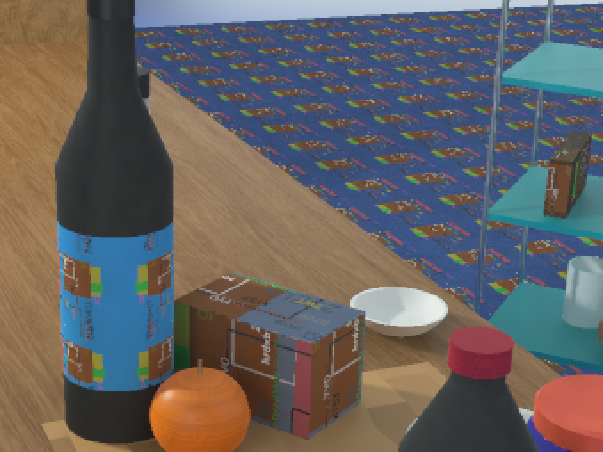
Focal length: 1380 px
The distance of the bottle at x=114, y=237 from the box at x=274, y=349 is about 140 mm.
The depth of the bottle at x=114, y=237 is 884 mm.
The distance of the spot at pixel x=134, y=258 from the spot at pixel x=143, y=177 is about 54 mm.
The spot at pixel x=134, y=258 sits 892 mm from the camera.
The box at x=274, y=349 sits 943 mm from the camera.
